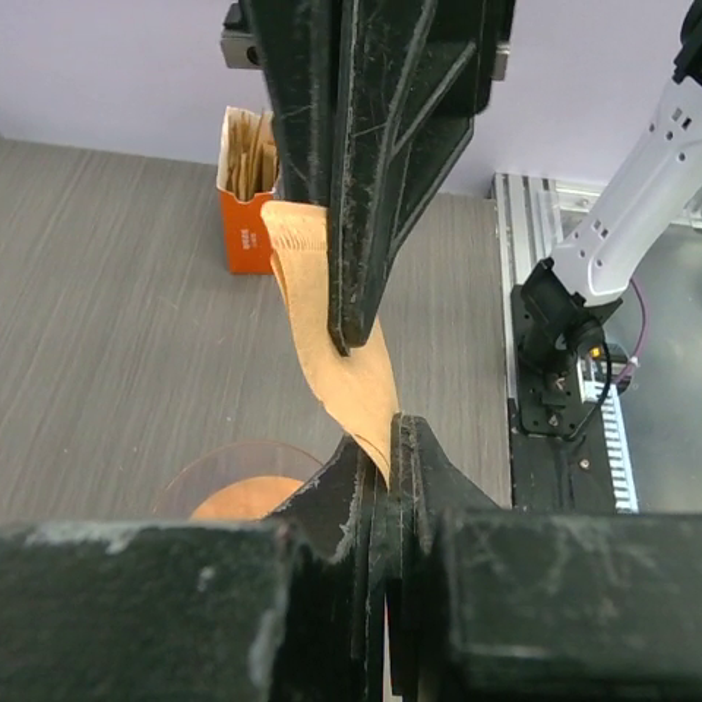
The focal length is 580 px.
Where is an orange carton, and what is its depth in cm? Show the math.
Pixel: (247, 244)
Endpoints: (244, 110), (244, 272)
Size in the image = 272 - 110 = 162 px
Actual size: about 18.0 cm
Distance = focal length * actual size / size in the image = 580 * 18.0 / 162 = 64.4 cm
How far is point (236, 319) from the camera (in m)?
0.65
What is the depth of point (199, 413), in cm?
58.3
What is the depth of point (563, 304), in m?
0.54
